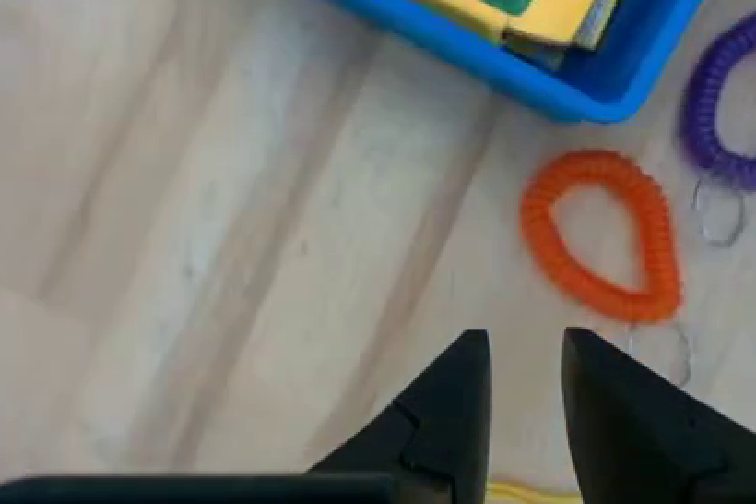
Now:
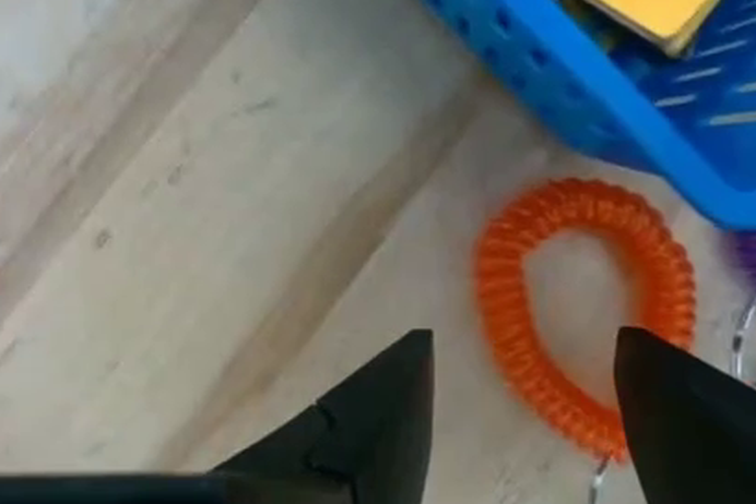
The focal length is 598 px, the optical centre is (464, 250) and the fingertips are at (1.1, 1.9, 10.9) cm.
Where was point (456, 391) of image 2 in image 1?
[524, 294]
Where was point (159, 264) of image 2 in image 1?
[336, 255]
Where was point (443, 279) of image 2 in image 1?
[502, 228]
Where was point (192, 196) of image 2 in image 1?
[346, 210]
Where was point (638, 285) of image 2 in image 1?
[628, 205]
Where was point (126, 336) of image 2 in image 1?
[326, 302]
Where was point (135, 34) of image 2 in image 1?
[297, 129]
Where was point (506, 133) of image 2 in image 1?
[522, 125]
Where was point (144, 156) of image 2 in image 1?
[316, 194]
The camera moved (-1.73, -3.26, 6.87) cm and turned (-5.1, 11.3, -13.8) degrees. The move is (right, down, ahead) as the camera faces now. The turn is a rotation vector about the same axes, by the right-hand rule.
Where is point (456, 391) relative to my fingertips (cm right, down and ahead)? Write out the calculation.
In image 1: (524, 294)
Lens distortion: small
Corrected for the turn = (524, 294) rotated by (5.1, -11.3, 13.8) degrees = (401, 240)
Shift in y = 240 − 391 = -151 px
Pixels from centre = 240 − 250 = -10 px
Depth = (focal length × move down − pixels from centre × move ahead) ÷ shift = (598 × (-3.26) − (-10) × 6.87) ÷ (-151) = (-1949.48 − (-68.7)) ÷ (-151) = -1880.78 ÷ (-151) = 12.5 cm
Right of the camera = (x − centre x) × depth ÷ focal length = (456 − 464) × 12.5 ÷ 598 = -0.2 cm
Down from the camera = (y − centre y) × depth ÷ focal length = (391 − 250) × 12.5 ÷ 598 = 2.9 cm
Offset = (right, down, depth) − fingertips = (-0.2, 2.9, 12.5) − (1.1, 1.9, 10.9) = (-1.3, 1.0, 1.6) cm
Between the fingers? maybe
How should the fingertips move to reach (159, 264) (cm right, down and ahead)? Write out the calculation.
In image 1: (336, 255)
Lens distortion: small
Corrected for the turn = (336, 255) rotated by (5.1, -11.3, 13.8) degrees = (215, 153)
Shift in y = 153 − 264 = -111 px
Pixels from centre = 153 − 250 = -97 px
Depth = (focal length × move down − pixels from centre × move ahead) ÷ shift = (598 × (-3.26) − (-97) × 6.87) ÷ (-111) = (-1949.48 − (-666.39)) ÷ (-111) = -1283.09 ÷ (-111) = 11.6 cm
Right of the camera = (x − centre x) × depth ÷ focal length = (159 − 464) × 11.6 ÷ 598 = -5.9 cm
Down from the camera = (y − centre y) × depth ÷ focal length = (264 − 250) × 11.6 ÷ 598 = 0.3 cm
Offset = (right, down, depth) − fingertips = (-5.9, 0.3, 11.6) − (1.1, 1.9, 10.9) = (-7.0, -1.6, 0.7) cm
Between the fingers? no
